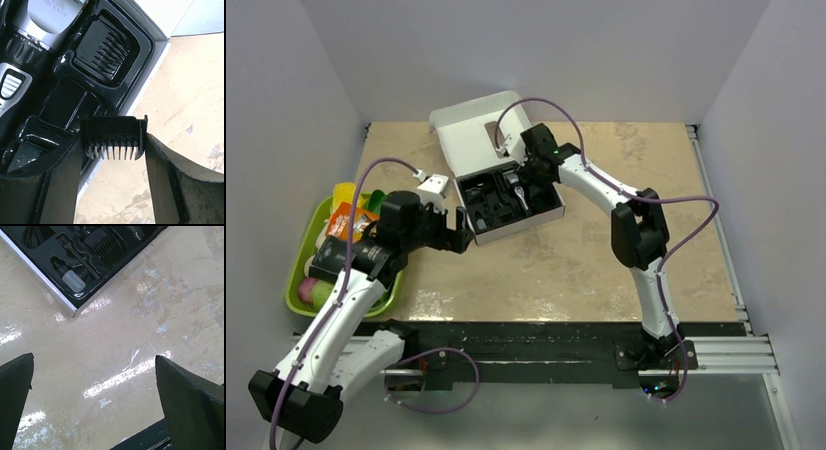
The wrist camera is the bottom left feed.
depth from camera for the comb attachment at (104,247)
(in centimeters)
~31 centimetres

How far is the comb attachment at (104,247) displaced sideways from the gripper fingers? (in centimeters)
1 centimetre right

